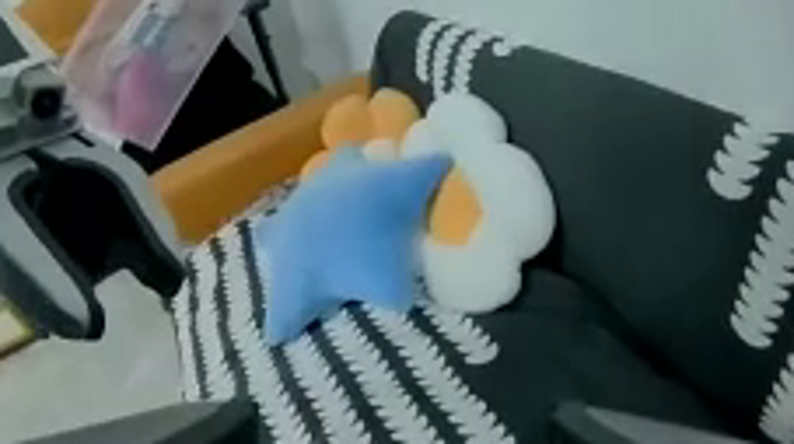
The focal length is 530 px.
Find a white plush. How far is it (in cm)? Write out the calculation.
Position in the image: (477, 274)
Edges: (461, 93), (501, 306)
Span in pixels = √((501 - 461)² + (306 - 93)²) = 217 px
Physical span ≈ 31.1 cm
Depth = focal length · physical span / span in pixels = 530 · 31.1 / 217 = 76.0 cm
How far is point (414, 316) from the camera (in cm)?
73.8
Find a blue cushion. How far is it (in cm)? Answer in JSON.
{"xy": [348, 232], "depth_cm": 73.2}
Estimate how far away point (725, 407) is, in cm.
49.6
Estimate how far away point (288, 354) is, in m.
0.732
